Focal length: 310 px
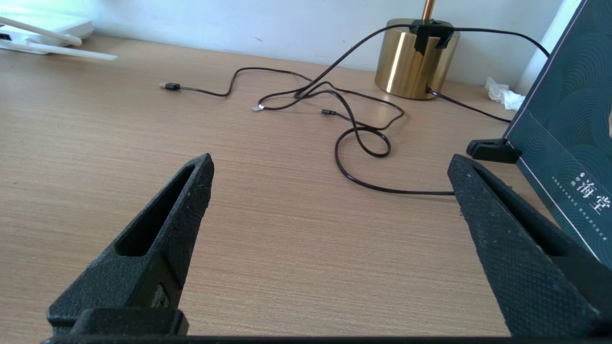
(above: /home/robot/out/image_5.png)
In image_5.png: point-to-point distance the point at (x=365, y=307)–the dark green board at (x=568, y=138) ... 11.4 in
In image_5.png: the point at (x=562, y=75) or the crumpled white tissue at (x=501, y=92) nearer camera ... The point at (x=562, y=75)
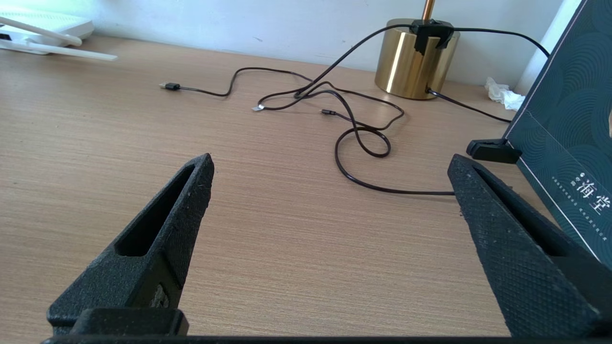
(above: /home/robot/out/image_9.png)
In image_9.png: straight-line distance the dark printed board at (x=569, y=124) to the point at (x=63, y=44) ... 29.7 in
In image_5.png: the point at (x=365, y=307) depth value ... 9.0 in
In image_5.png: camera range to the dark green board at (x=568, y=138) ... 12.8 in
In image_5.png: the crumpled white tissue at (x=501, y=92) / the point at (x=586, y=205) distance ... 12.4 in
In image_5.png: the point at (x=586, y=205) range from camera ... 11.6 in
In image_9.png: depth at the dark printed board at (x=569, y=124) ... 12.9 in
